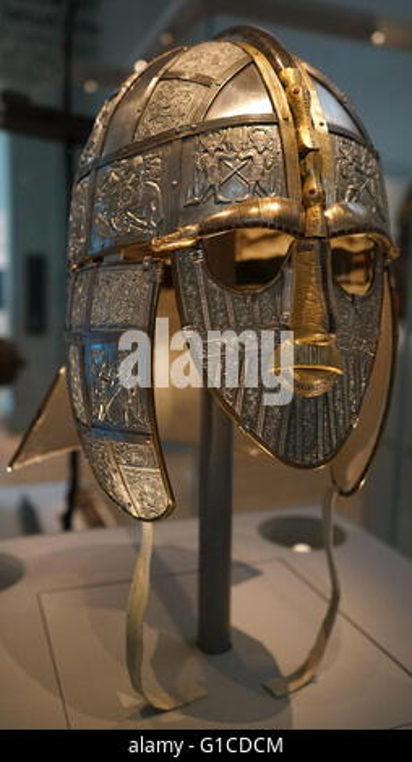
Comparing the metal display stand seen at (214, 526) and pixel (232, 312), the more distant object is the metal display stand seen at (214, 526).
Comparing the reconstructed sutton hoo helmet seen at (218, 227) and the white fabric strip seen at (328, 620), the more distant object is the white fabric strip.
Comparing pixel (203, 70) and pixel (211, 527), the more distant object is pixel (211, 527).
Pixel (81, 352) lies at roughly 56.0 cm from the camera.
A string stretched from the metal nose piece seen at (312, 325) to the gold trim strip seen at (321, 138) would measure 11.6 cm.
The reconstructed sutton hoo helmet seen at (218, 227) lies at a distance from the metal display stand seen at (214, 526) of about 25.3 cm.
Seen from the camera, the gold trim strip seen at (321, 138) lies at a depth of 51.3 cm.
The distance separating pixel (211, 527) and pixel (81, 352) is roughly 17.9 cm.
